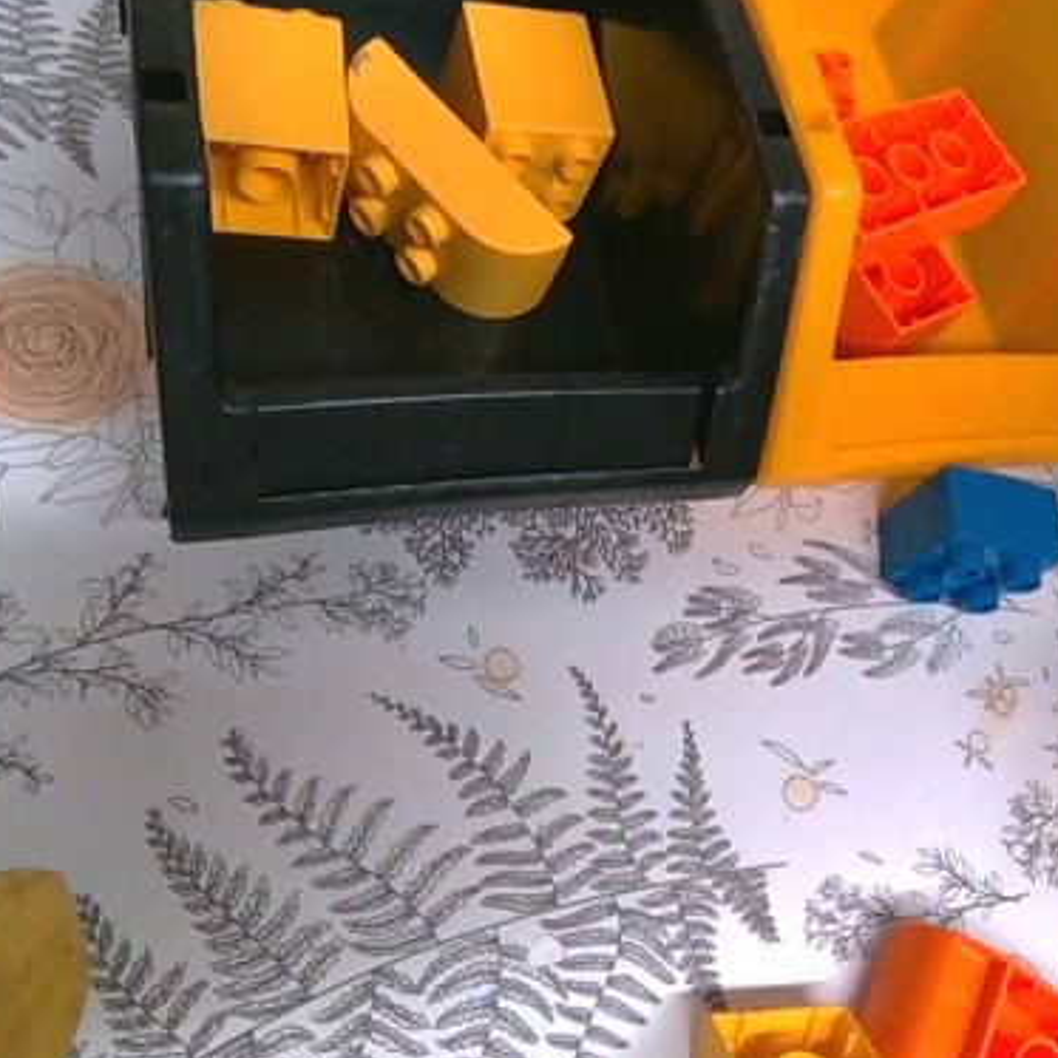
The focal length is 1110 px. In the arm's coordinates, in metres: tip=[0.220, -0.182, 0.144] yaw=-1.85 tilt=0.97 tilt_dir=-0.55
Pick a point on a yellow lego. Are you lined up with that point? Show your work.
Yellow lego: pixel (268, 66)
Where the gripper would land, going straight down: (375, 995)
Offset right in the picture ≈ -0.044 m
Offset up in the picture ≈ 0.180 m
Picture right, in the arm's axes = (cos(yaw), sin(yaw)) = (cos(-1.85), sin(-1.85)) = (-0.276, -0.961)
Picture up, in the arm's axes = (-sin(yaw), cos(yaw)) = (0.961, -0.276)
Move = offset right × picture right + offset up × picture up = -0.044 × (-0.276, -0.961) + 0.180 × (0.961, -0.276) = (0.185, -0.007) m
Target = tip + move = (0.220, -0.182) + (0.185, -0.007) = (0.405, -0.189) m
Length of the move = √(0.185² + (-0.007)²) = 0.185 m
Lined up (within 0.02 m)? 0.185 ≥ 0.02, so no
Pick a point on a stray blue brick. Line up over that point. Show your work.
Stray blue brick: pixel (974, 537)
Where the gripper would land, going straight down: (375, 995)
Offset right in the picture ≈ 0.123 m
Offset up in the picture ≈ 0.096 m
Picture right, in the arm's axes = (cos(yaw), sin(yaw)) = (cos(-1.85), sin(-1.85)) = (-0.276, -0.961)
Picture up, in the arm's axes = (-sin(yaw), cos(yaw)) = (0.961, -0.276)
Move = offset right × picture right + offset up × picture up = 0.123 × (-0.276, -0.961) + 0.096 × (0.961, -0.276) = (0.058, -0.145) m
Target = tip + move = (0.220, -0.182) + (0.058, -0.145) = (0.278, -0.327) m
Length of the move = √(0.058² + (-0.145)²) = 0.156 m
Lined up before moving (within 0.02 m)? 0.156 ≥ 0.02, so no
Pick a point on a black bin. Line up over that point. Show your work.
Black bin: pixel (330, 395)
Where the gripper would land, going straight down: (375, 995)
Offset right in the picture ≈ -0.023 m
Offset up in the picture ≈ 0.096 m
Picture right, in the arm's axes = (cos(yaw), sin(yaw)) = (cos(-1.85), sin(-1.85)) = (-0.276, -0.961)
Picture up, in the arm's axes = (-sin(yaw), cos(yaw)) = (0.961, -0.276)
Move = offset right × picture right + offset up × picture up = -0.023 × (-0.276, -0.961) + 0.096 × (0.961, -0.276) = (0.099, -0.004) m
Target = tip + move = (0.220, -0.182) + (0.099, -0.004) = (0.319, -0.186) m
Length of the move = √(0.099² + (-0.004)²) = 0.099 m
Lined up before moving (within 0.02 m)? 0.099 ≥ 0.02, so no
